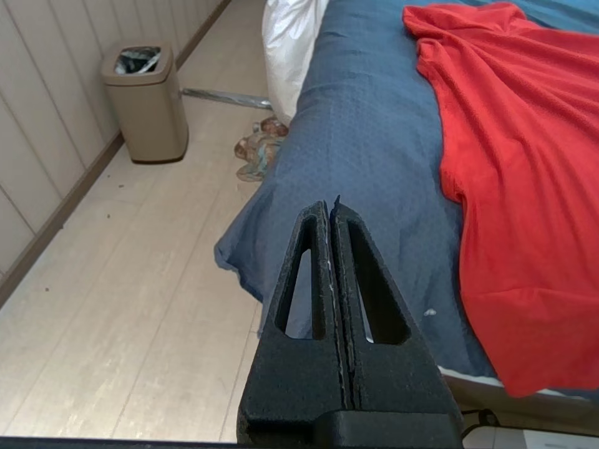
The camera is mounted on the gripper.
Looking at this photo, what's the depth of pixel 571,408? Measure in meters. 0.596 meters
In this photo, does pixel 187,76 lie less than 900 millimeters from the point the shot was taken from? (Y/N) N
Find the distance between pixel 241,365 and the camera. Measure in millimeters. 758 millimeters
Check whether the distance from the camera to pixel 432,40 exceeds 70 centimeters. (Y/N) N
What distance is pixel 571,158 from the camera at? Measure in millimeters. 371 millimeters
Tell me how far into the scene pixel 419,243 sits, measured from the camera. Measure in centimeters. 36.0 centimeters
